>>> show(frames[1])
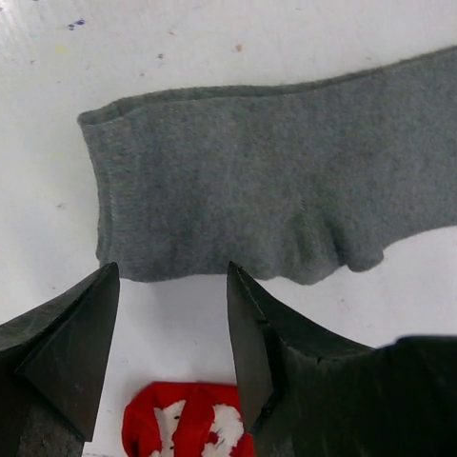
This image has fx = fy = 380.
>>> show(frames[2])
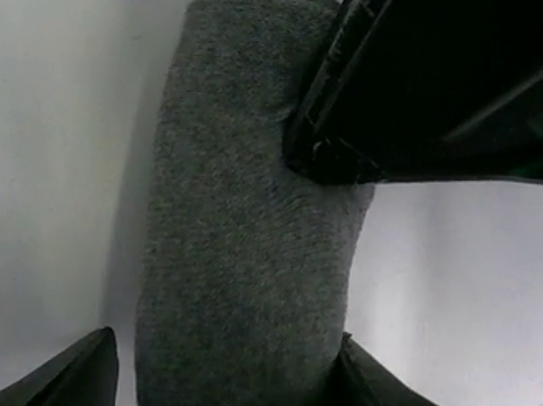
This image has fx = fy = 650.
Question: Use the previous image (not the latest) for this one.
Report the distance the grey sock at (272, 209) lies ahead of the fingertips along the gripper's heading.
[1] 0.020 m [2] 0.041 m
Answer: 2

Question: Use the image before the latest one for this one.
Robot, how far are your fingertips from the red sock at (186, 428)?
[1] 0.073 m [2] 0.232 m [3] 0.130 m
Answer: 3

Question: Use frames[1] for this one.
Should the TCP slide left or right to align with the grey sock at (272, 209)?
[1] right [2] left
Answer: 1

